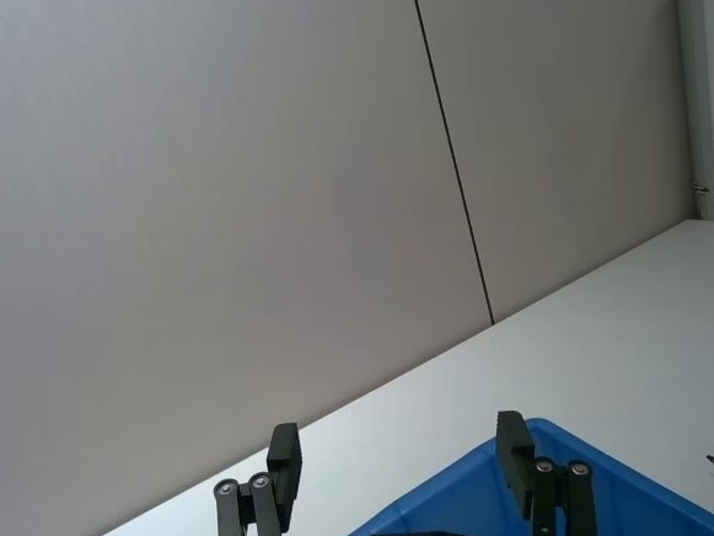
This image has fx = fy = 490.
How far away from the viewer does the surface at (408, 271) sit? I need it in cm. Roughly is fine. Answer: 59
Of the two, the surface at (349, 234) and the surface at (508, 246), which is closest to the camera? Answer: surface at (349, 234)
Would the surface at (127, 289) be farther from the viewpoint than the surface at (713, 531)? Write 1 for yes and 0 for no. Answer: 1
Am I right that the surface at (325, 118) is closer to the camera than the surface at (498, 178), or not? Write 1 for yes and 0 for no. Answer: 1
